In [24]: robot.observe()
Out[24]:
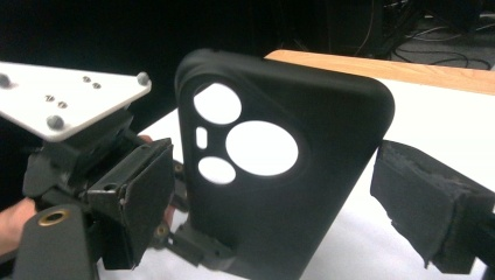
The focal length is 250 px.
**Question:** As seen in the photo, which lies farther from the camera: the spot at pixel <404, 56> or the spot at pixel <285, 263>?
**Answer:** The spot at pixel <404, 56>.

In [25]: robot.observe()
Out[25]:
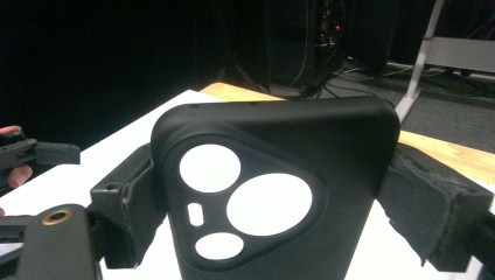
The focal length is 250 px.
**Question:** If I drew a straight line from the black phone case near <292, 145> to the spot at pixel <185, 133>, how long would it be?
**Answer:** 0.1 feet.

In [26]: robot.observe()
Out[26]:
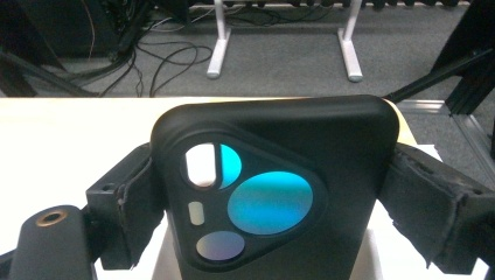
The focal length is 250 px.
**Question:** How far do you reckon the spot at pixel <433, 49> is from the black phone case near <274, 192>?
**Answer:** 6.2 feet.

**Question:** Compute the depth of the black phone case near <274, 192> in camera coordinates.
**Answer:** 0.3 feet.

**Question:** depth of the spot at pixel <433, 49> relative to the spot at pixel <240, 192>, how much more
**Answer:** 4.7 feet.

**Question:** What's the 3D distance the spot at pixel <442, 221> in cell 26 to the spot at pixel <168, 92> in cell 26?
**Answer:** 4.5 feet.

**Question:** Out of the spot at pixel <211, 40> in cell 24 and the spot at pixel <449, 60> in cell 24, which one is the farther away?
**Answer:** The spot at pixel <449, 60> in cell 24.

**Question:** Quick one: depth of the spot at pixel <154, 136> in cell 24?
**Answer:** 1.6 feet.

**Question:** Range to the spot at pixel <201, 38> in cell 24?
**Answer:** 3.9 feet.

